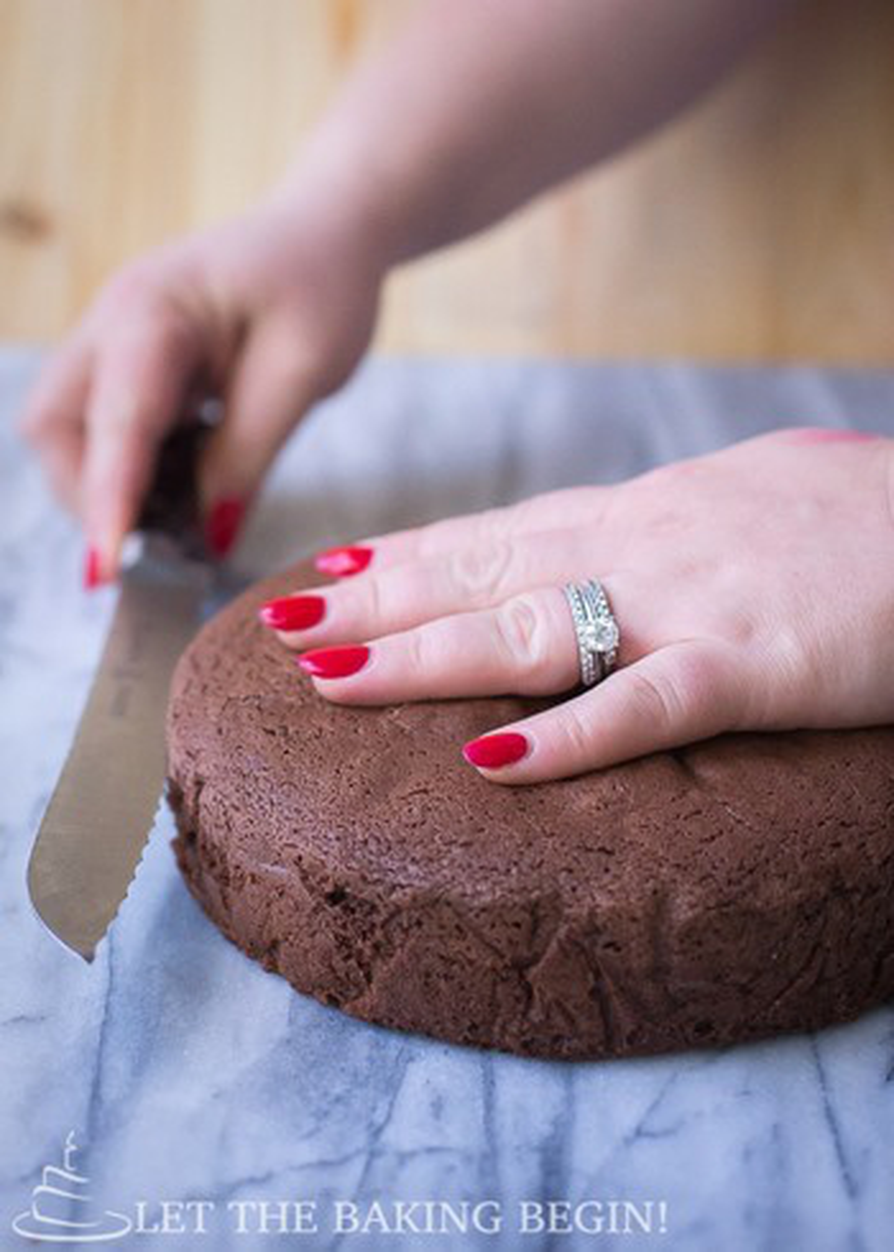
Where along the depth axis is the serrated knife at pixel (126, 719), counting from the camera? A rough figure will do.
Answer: It's 845 mm away.
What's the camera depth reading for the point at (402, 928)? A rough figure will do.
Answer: Looks like 742 mm.
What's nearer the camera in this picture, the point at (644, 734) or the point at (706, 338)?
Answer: That would be the point at (644, 734).
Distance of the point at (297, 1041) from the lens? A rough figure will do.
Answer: The depth is 758 mm.
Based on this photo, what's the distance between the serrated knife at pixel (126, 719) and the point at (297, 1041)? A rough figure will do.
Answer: Just about 139 mm.
